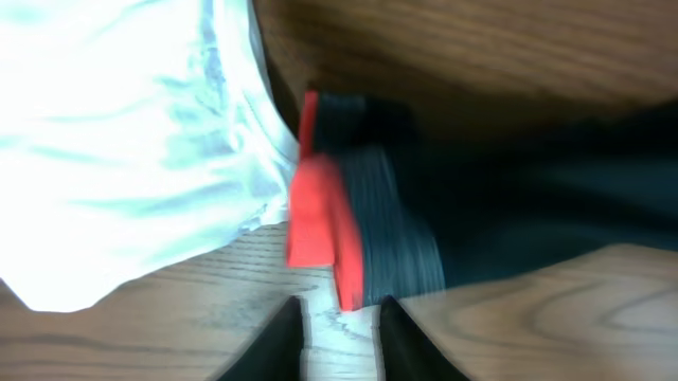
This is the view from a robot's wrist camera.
Q: How far off is the surface at column 190, row 76 from whoever took this picture?
A: 21 cm.
Q: Determine whether the surface at column 438, row 57 is positioned at a distance of less than 20 cm from the camera. (Y/N)
A: N.
Q: Tell me how far into the scene the surface at column 67, row 327 sits, measured from the camera.
A: 30 cm.
Q: please estimate depth for the surface at column 119, row 323
A: 30 cm.
